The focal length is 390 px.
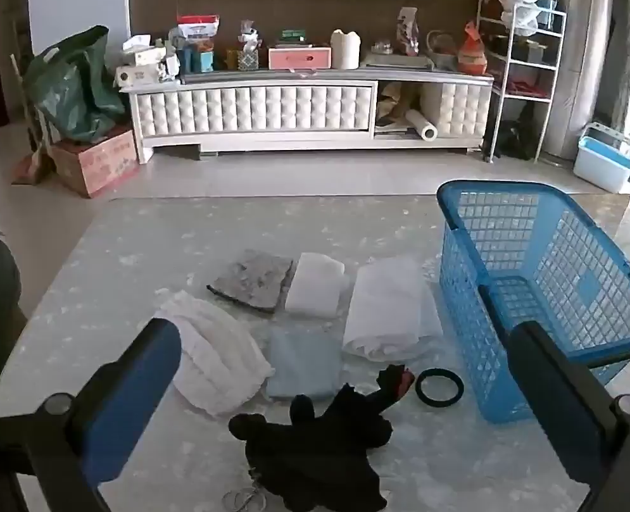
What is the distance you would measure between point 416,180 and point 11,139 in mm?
2668

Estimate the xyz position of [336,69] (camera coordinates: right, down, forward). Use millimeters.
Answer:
(84, -775, 1495)

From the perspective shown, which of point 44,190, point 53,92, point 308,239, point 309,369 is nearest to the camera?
point 309,369

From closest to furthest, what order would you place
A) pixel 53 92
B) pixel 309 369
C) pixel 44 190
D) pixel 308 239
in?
pixel 309 369 < pixel 308 239 < pixel 53 92 < pixel 44 190

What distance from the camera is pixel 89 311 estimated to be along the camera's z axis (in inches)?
16.79

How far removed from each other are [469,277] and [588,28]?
6.161 feet

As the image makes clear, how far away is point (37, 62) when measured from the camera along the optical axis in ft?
3.710

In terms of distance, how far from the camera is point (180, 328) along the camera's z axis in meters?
0.387

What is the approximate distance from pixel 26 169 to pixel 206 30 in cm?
116.6

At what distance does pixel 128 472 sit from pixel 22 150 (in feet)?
8.120

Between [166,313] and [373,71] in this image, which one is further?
[373,71]

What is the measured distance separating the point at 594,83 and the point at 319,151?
1490mm

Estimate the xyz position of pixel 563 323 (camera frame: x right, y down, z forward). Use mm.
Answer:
(287, 88, 385)

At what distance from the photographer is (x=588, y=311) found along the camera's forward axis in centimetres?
34.8

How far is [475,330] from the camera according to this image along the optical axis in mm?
331

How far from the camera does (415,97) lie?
1876 millimetres

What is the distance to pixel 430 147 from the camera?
175.7 centimetres

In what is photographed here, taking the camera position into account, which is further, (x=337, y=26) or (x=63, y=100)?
(x=337, y=26)

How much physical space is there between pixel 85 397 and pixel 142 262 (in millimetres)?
471

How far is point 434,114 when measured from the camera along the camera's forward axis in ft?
5.650

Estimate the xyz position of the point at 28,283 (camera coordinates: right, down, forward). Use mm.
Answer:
(-970, 127, 1053)

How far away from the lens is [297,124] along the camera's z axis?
64.95 inches

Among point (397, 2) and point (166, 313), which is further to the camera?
point (397, 2)
